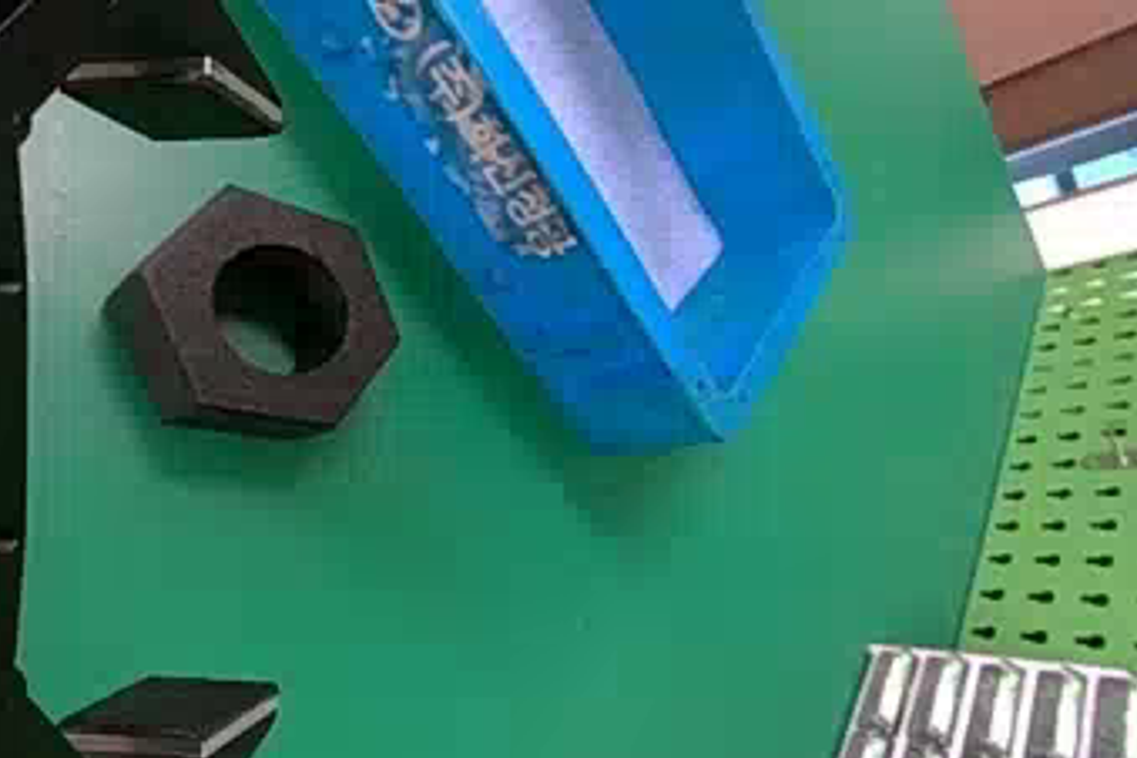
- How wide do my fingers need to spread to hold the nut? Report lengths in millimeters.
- approx. 91 millimetres
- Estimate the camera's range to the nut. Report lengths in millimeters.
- approx. 306 millimetres
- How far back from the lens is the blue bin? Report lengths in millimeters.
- approx. 356 millimetres
